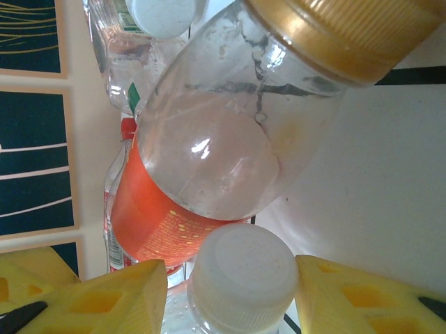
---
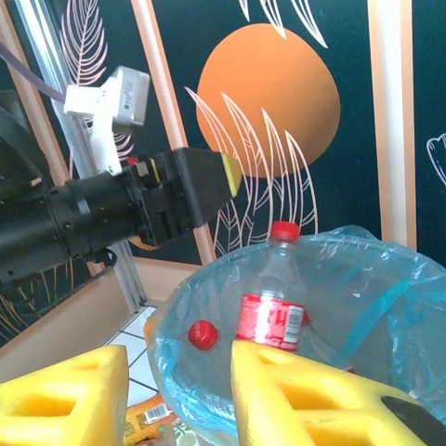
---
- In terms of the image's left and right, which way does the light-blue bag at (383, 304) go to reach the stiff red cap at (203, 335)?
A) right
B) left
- B
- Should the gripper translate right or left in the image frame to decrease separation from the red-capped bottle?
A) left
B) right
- B
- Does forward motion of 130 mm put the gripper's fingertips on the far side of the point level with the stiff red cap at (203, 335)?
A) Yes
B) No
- B
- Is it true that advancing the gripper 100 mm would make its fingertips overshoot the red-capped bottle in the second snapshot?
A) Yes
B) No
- B
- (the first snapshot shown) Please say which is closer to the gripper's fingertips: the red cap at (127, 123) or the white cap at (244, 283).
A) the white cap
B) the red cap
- A
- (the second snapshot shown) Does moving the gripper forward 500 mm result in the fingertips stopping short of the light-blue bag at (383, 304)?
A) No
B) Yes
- A
